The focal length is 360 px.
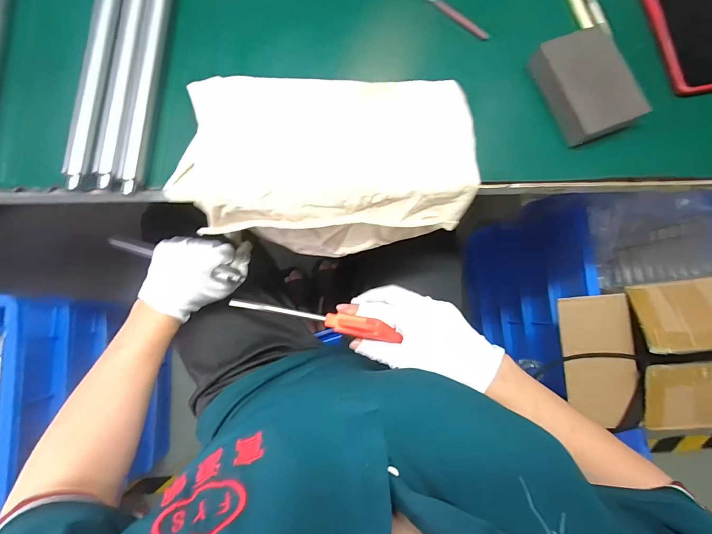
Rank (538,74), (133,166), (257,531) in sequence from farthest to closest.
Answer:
1. (538,74)
2. (133,166)
3. (257,531)

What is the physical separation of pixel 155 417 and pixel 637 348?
2.126 feet

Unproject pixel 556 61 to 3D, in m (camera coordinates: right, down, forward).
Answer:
(0.184, -0.189, 0.331)

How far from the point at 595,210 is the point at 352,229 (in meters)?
0.417

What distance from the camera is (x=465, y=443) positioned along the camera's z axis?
21.8cm

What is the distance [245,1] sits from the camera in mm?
346

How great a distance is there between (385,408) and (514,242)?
0.649 m

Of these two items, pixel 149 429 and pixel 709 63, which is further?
pixel 149 429

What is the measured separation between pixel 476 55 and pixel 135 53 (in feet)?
1.028

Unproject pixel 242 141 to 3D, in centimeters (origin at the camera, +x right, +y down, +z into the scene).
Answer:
(-9.8, -10.8, 31.1)

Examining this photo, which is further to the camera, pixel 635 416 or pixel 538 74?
pixel 635 416

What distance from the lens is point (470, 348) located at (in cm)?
33.6

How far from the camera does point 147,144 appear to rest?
1.011 ft

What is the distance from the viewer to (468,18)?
0.350m

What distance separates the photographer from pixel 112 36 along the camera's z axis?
31.3 cm

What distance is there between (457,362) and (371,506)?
0.567ft

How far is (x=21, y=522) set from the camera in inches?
9.67

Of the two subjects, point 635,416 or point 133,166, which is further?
point 635,416

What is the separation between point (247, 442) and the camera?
221 mm

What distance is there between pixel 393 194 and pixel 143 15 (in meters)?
0.273

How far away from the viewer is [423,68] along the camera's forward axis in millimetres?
362

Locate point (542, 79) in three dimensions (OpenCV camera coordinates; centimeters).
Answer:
(17.5, -17.6, 33.8)

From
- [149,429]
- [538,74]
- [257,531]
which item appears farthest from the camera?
[149,429]
